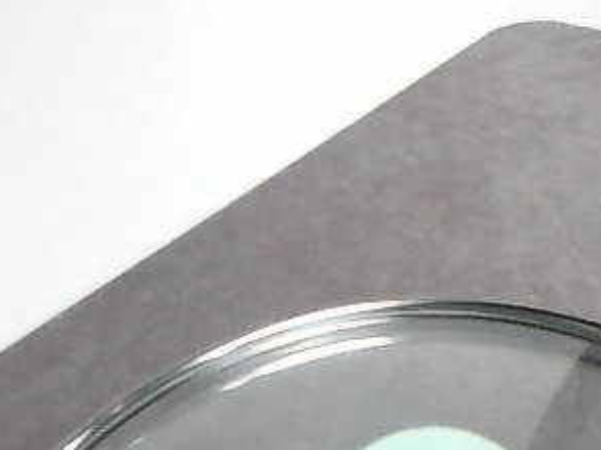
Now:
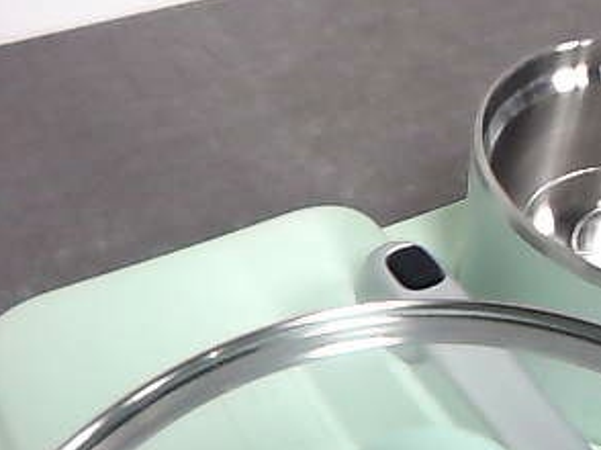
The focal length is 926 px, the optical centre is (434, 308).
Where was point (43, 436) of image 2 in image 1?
out of view
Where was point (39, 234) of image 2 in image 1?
out of view
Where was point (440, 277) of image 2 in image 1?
out of view
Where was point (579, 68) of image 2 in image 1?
out of view
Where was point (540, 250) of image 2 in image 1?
out of view
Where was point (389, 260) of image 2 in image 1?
out of view
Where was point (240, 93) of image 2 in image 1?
out of view
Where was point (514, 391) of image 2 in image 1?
out of view
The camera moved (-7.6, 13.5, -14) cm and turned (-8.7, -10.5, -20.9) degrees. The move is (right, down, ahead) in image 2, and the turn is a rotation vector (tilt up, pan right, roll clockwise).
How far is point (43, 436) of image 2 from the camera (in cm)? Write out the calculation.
Same point in image 1: out of view, so can't triangulate
Depth by eye ≈ 31.6 cm
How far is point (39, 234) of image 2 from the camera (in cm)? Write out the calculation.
Same point in image 1: out of view, so can't triangulate
Depth by eye ≈ 49.8 cm
